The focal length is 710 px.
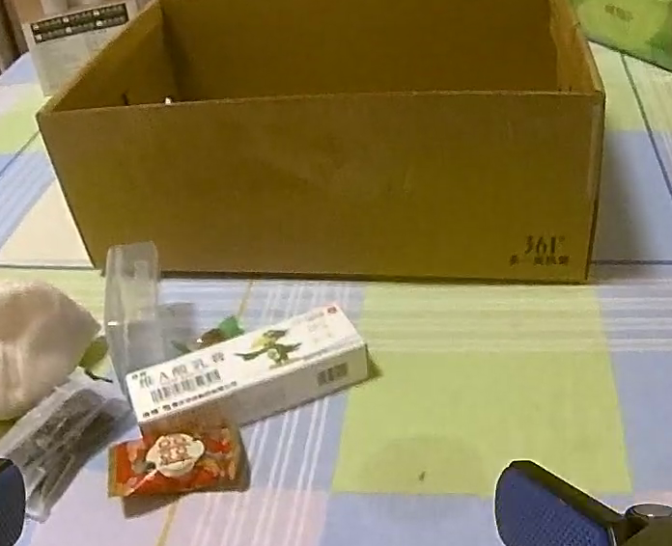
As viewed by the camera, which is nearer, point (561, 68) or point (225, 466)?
point (225, 466)

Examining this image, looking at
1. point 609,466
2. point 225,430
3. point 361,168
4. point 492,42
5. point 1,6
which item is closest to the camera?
point 609,466

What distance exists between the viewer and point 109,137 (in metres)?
0.408

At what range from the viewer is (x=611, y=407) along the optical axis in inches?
13.84

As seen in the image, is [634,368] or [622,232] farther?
[622,232]

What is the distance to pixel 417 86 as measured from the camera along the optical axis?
57.9 centimetres

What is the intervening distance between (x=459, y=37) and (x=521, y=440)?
0.332 m

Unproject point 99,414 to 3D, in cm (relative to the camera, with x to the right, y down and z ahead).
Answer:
(-12.9, 7.8, 37.7)

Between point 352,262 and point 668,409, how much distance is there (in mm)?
206

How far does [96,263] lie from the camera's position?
19.00 inches

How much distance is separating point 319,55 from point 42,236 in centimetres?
26.6

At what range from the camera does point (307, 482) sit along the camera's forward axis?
338mm

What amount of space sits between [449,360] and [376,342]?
4.4 cm

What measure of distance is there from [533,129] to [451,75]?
221mm

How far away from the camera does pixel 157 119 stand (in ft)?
1.293

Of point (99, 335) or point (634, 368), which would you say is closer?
point (634, 368)

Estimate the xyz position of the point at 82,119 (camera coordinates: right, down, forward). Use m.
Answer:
(-0.148, -0.092, 0.402)

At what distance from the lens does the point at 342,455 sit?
34.9cm

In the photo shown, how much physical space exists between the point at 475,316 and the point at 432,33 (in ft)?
0.820

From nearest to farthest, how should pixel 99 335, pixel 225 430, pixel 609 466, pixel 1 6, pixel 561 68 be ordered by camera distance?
pixel 609 466, pixel 225 430, pixel 99 335, pixel 561 68, pixel 1 6

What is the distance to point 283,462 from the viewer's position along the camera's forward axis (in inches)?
13.73

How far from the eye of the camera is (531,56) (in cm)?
54.2

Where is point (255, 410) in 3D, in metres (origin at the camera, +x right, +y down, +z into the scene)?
(-0.041, 0.071, 0.367)
